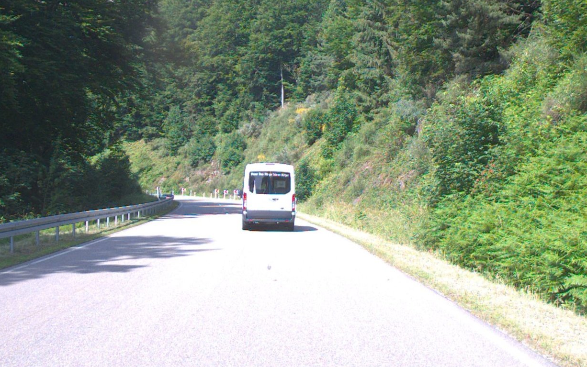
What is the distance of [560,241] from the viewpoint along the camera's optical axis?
12991mm

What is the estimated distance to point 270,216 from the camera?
92.8 ft

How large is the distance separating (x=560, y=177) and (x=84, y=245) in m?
12.3

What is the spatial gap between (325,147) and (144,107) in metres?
29.1

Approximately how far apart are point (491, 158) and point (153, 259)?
1083 centimetres

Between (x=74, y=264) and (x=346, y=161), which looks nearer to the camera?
(x=74, y=264)

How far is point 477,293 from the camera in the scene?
37.5ft

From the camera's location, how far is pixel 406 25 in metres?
54.7

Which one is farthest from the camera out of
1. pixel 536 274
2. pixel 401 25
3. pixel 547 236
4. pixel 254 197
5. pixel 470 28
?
pixel 401 25

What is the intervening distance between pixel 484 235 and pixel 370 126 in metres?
47.6

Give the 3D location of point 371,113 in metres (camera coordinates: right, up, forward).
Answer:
(6.75, 5.77, 66.77)

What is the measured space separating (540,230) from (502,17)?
28.5 metres

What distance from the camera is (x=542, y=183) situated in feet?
60.2

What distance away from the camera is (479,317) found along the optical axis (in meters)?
9.48

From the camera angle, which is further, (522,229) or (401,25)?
(401,25)

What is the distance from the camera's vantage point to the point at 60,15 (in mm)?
42569

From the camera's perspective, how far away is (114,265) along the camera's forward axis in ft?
51.8

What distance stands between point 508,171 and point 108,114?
29.8 m

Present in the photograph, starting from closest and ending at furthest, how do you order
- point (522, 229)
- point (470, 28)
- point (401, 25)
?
point (522, 229)
point (470, 28)
point (401, 25)

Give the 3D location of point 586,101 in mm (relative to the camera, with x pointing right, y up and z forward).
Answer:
(8086, 2156, 21225)

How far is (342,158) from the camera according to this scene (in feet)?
199

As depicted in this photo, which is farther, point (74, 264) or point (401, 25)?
point (401, 25)

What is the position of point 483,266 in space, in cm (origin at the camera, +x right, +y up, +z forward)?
(413, -172, 1676)
